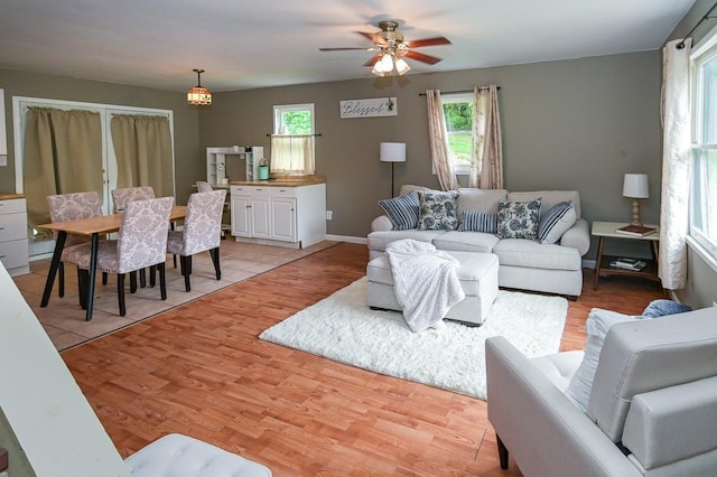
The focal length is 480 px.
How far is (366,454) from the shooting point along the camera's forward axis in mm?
2182

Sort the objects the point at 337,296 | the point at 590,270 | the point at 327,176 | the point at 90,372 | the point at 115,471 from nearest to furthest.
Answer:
the point at 115,471, the point at 90,372, the point at 337,296, the point at 590,270, the point at 327,176

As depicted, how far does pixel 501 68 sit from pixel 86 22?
4327mm

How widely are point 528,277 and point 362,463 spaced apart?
2.97 m

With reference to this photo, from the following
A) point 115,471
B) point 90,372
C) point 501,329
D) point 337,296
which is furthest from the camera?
point 337,296

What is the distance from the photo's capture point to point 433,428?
93.5 inches

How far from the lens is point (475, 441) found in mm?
2260

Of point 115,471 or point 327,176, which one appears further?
point 327,176

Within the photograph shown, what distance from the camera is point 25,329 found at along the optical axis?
0.65 meters

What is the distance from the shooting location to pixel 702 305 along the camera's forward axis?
327cm

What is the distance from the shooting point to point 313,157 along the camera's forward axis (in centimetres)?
721

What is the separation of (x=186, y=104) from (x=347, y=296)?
17.6 feet

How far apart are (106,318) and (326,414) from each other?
7.85ft

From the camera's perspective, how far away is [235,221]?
23.7 ft

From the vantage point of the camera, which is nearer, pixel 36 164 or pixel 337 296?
pixel 337 296

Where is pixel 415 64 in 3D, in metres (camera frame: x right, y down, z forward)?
(0.66, -2.04, 5.62)

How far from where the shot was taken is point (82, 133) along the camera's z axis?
21.3 ft

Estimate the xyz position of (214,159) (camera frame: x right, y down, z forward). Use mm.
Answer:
(-2416, -1326, 8039)

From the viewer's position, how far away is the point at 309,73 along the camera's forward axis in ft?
20.4

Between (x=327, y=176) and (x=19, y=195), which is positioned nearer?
(x=19, y=195)

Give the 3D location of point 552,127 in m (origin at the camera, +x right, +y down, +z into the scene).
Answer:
(2.25, -1.29, 5.55)

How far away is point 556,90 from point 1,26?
213 inches

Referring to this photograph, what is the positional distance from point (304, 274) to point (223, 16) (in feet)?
8.93
